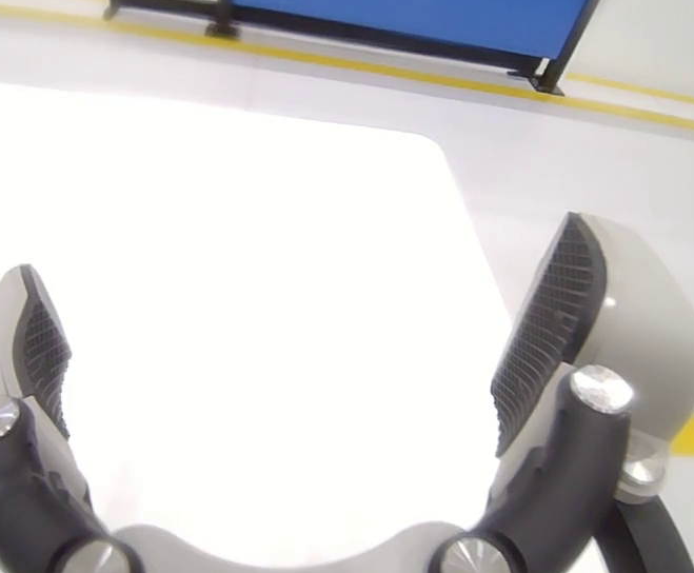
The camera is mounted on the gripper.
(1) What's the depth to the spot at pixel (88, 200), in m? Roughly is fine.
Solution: Its depth is about 0.38 meters.
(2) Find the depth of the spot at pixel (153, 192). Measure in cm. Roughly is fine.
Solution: Its depth is about 40 centimeters.
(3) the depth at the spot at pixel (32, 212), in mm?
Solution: Estimated at 363 millimeters.
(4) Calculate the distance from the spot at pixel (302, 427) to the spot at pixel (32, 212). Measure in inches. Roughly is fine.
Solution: I get 10 inches.
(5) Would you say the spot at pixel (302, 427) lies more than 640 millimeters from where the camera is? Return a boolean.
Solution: false
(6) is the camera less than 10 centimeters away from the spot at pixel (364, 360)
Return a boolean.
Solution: false
